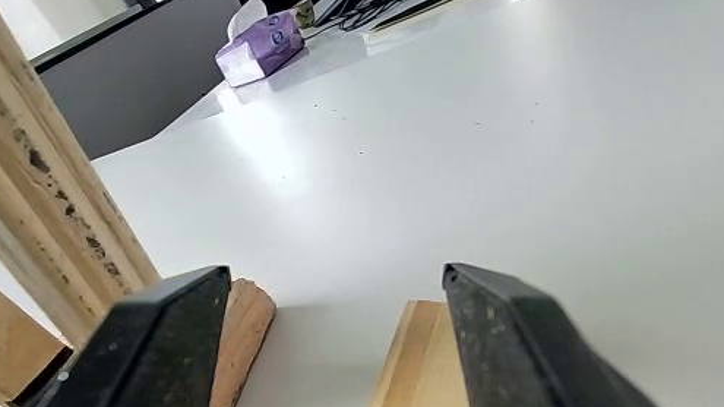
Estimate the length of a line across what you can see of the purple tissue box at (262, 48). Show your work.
True span: about 14.3 cm
Endpoints: (224, 74), (296, 26)
Apparent span = sqrt((296 - 224)^2 + (74 - 26)^2) = 87 px
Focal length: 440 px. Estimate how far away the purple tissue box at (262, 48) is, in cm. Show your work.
Distance from the camera = focal length * true span / apparent span = 440 * 14.3 / 87 = 72.3 cm
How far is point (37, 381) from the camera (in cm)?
21.6
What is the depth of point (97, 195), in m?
0.148
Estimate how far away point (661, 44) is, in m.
0.240
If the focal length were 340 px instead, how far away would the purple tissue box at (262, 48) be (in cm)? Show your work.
Distance from the camera = focal length * true span / apparent span = 340 * 14.3 / 87 = 55.9 cm
